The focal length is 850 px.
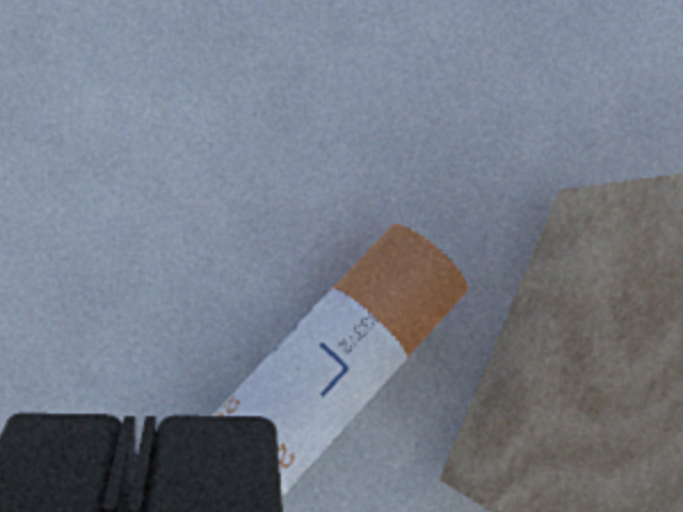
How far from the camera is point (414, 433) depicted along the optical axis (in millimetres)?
171

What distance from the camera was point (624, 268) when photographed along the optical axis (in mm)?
148

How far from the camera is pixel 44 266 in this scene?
0.15 metres

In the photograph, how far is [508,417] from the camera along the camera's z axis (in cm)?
15.9

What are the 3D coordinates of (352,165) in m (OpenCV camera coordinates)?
(0.002, -0.018, 0.167)

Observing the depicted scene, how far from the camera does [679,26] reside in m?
0.19

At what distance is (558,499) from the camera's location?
13.7 centimetres

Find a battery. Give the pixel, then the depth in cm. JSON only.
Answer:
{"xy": [348, 346], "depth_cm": 14.8}

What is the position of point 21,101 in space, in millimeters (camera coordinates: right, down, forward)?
(-58, -28, 148)

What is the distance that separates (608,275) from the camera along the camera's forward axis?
15.1 centimetres

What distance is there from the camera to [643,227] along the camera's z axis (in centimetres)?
14.8
